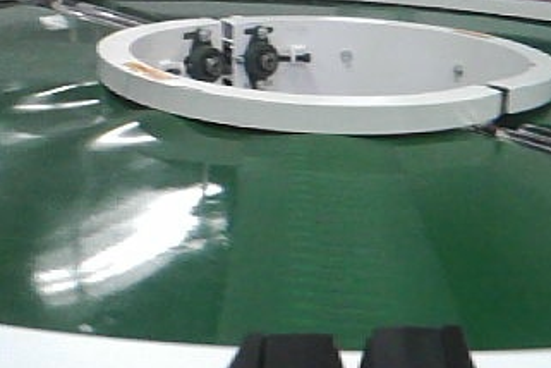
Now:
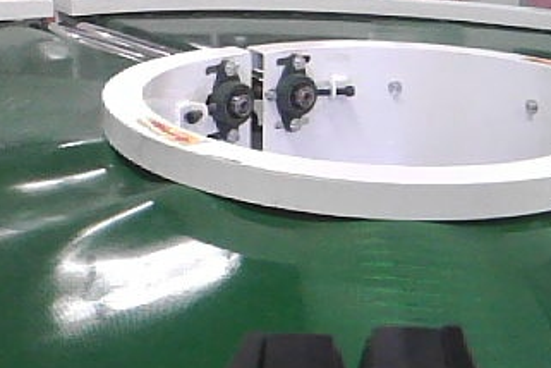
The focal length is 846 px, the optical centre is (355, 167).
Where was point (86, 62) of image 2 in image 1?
[84, 31]
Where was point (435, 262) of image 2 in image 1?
[340, 159]
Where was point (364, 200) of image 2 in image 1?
[293, 119]
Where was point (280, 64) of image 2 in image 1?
[247, 33]
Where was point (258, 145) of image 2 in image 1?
hidden
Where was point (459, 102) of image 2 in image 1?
[399, 68]
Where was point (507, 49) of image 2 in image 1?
[445, 25]
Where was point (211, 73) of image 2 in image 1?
[189, 38]
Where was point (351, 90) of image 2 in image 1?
[308, 57]
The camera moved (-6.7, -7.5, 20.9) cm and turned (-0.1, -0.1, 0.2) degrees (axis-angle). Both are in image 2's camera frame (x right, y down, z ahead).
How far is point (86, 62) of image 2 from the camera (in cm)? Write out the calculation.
In image 1: (84, 31)
Lens distortion: small
Without the rotation = (84, 31) rotated by (0.1, 0.1, -0.2) degrees = (85, 31)
Parallax in y = 31 - 62 = -31 px
Pixels from centre = 31 - 167 = -136 px
Depth = (focal length × move down - pixels from centre × move ahead) / parallax = (846 × (-7.5) - (-136) × 20.9) / (-31) = (-6345 - (-2842.4)) / (-31) = -3502.6 / (-31) = 113.0 cm
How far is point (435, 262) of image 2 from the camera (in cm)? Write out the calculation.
In image 1: (340, 159)
Lens distortion: small
Without the rotation = (340, 159) rotated by (0.1, 0.1, -0.2) degrees = (341, 158)
Parallax in y = 158 - 262 = -104 px
Pixels from centre = 158 - 167 = -9 px
Depth = (focal length × move down - pixels from centre × move ahead) / parallax = (846 × (-7.5) - (-9) × 20.9) / (-104) = (-6345 - (-188.1)) / (-104) = -6156.9 / (-104) = 59.2 cm
